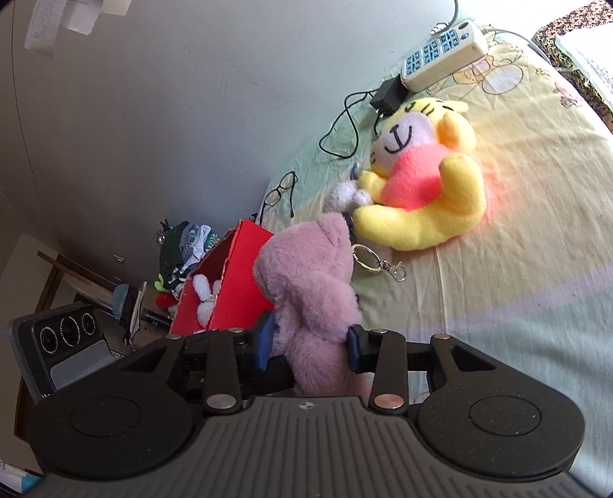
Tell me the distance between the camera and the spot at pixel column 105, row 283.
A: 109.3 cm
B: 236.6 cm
B
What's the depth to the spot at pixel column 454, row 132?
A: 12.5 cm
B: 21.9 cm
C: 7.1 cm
B
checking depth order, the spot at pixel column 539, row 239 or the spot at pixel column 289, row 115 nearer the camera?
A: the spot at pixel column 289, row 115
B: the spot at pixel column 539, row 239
B
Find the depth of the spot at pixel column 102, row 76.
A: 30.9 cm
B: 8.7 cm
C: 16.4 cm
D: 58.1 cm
D
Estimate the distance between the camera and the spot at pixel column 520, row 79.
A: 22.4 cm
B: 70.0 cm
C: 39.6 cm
A
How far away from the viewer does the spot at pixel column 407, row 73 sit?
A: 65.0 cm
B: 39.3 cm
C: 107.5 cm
B
